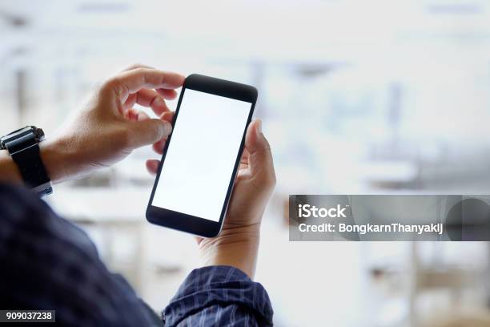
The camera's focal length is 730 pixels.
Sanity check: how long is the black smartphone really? 14.0 centimetres.
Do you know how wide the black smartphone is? 6.8 centimetres.
